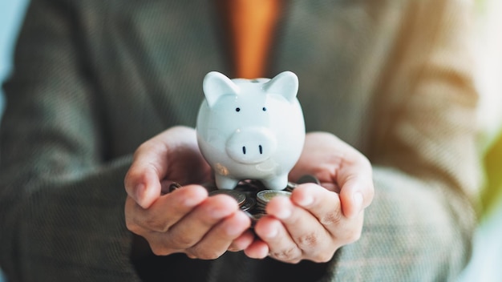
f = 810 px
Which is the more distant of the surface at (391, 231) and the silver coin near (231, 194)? the surface at (391, 231)
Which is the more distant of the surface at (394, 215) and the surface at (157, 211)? the surface at (394, 215)
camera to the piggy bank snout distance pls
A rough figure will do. 541 mm
